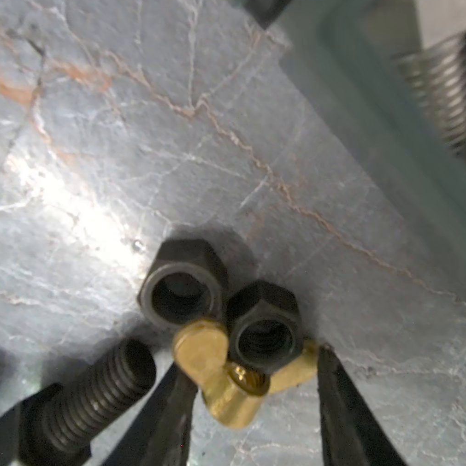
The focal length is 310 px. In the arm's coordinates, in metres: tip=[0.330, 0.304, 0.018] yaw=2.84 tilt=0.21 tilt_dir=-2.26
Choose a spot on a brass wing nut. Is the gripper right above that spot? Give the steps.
Brass wing nut: at (238, 381)
Where the gripper would land: (264, 376)
Offset right in the picture ≈ -0.008 m
Offset up in the picture ≈ 0.006 m
Picture right, in the arm's axes = (cos(yaw), sin(yaw)) = (cos(2.84), sin(2.84)) = (-0.955, 0.297)
Picture up, in the arm's axes = (-sin(yaw), cos(yaw)) = (-0.297, -0.955)
Move = offset right · picture right + offset up · picture up = -0.008 · (-0.955, 0.297) + 0.006 · (-0.297, -0.955) = (0.006, -0.008) m
New position = tip + move = (0.330, 0.304) + (0.006, -0.008) = (0.336, 0.296) m
Length of the move = √(0.006² + (-0.008)²) = 0.010 m
Lined up (within 0.02 m)? 0.010 < 0.02, so yes
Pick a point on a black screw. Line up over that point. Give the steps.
Black screw: at (83, 401)
Where the gripper would land: (264, 376)
Offset right in the picture ≈ -0.049 m
Offset up in the picture ≈ 0.004 m
Picture right, in the arm's axes = (cos(yaw), sin(yaw)) = (cos(2.84), sin(2.84)) = (-0.955, 0.297)
Picture up, in the arm's axes = (-sin(yaw), cos(yaw)) = (-0.297, -0.955)
Move = offset right · picture right + offset up · picture up = -0.049 · (-0.955, 0.297) + 0.004 · (-0.297, -0.955) = (0.046, -0.018) m
New position = tip + move = (0.330, 0.304) + (0.046, -0.018) = (0.376, 0.286) m
Length of the move = √(0.046² + (-0.018)²) = 0.049 m
Lined up already (within 0.02 m)? 0.049 ≥ 0.02, so no
